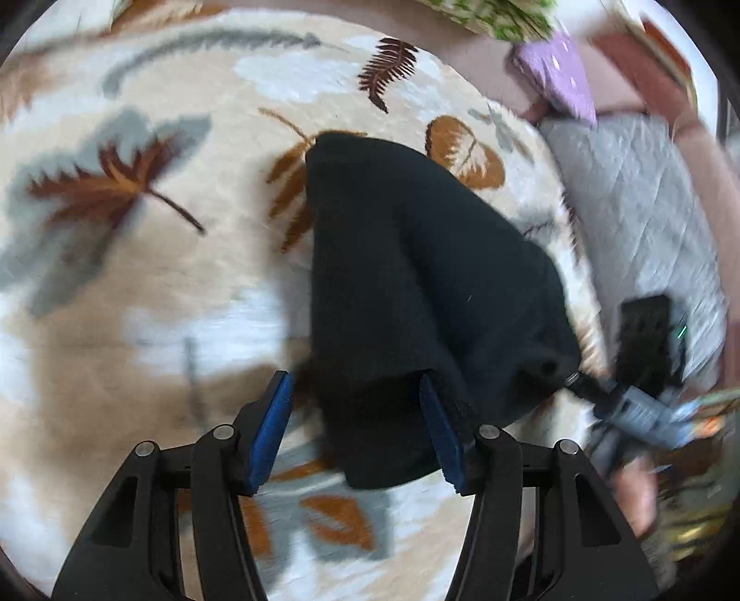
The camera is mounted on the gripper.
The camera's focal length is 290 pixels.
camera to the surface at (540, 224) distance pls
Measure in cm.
Roughly 31.0 cm.
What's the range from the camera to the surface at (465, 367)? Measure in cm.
Roughly 13.1 cm.
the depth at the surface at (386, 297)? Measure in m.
Roughly 0.120 m.
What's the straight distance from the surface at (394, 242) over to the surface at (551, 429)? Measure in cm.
Roughly 26.6 cm.
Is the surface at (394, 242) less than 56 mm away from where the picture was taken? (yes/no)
No.
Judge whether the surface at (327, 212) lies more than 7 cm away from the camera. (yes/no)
Yes.
